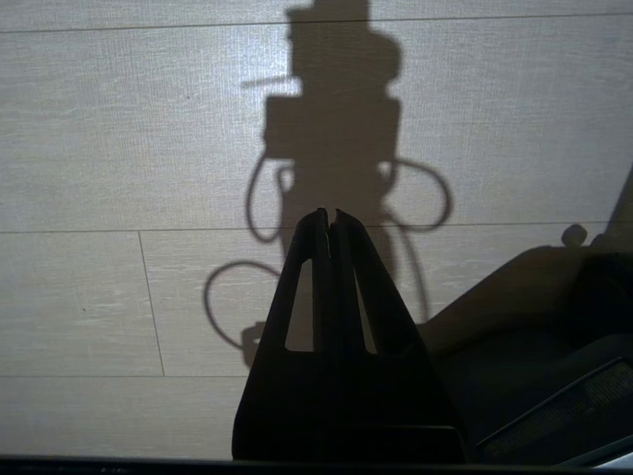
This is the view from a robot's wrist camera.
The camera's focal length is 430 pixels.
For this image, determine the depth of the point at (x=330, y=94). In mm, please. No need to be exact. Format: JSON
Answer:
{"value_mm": 410}
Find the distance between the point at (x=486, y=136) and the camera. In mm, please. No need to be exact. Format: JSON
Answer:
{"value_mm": 432}
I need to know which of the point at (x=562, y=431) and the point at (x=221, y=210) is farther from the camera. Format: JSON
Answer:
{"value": "point at (x=221, y=210)"}
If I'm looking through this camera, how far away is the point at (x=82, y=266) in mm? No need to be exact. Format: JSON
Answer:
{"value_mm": 467}
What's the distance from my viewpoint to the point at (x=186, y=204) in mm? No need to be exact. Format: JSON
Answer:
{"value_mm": 444}
